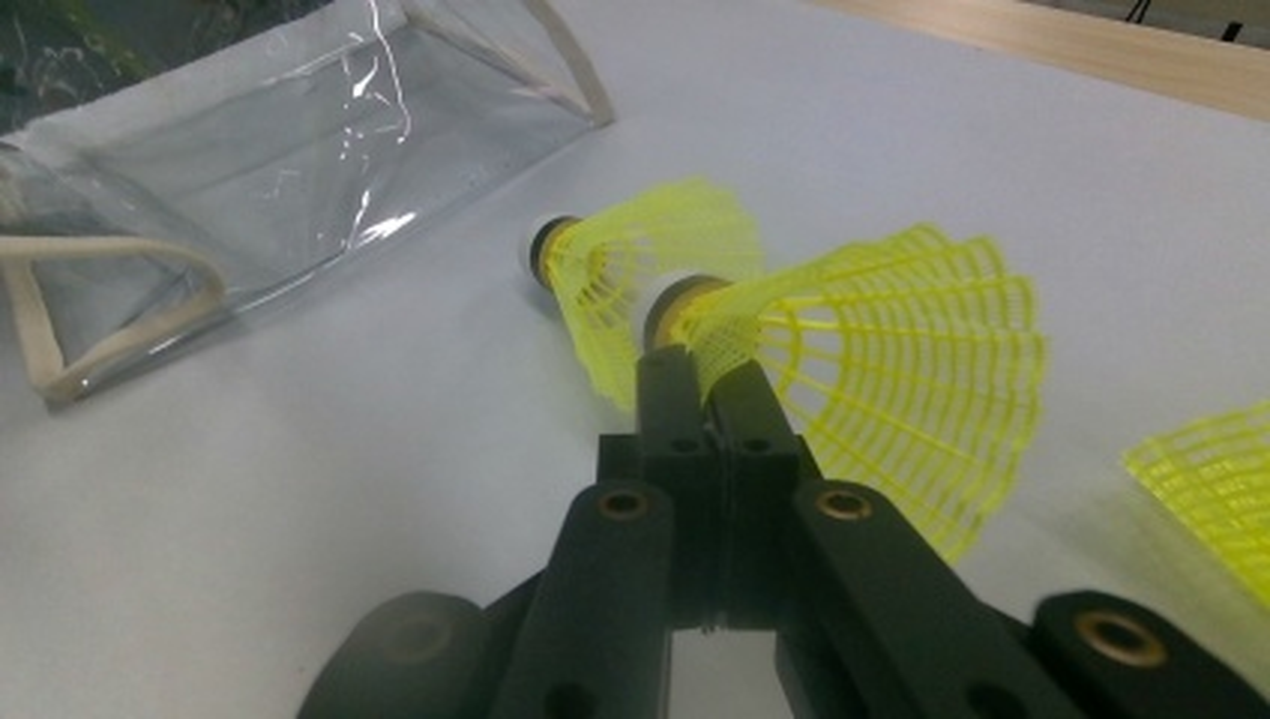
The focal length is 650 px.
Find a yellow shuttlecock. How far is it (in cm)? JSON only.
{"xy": [681, 232], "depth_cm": 18.7}
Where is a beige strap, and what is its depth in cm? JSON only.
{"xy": [55, 375], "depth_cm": 22.3}
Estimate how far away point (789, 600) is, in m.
0.075
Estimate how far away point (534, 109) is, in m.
0.317
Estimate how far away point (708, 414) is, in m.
0.092
